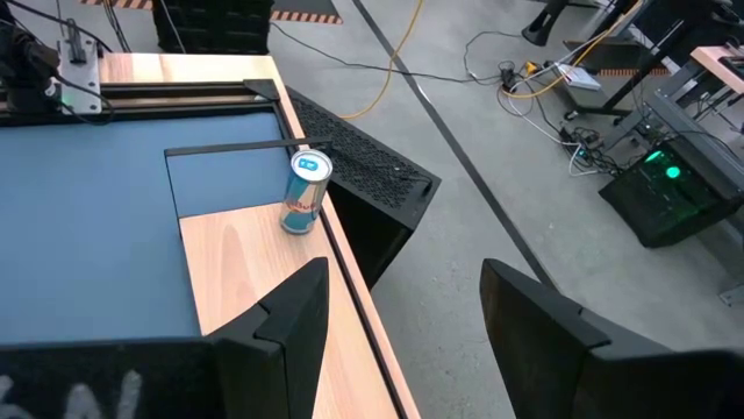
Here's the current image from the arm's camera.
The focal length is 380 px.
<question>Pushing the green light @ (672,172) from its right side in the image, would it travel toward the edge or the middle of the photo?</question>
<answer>the middle</answer>
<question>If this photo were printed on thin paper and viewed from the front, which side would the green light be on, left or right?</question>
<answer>right</answer>
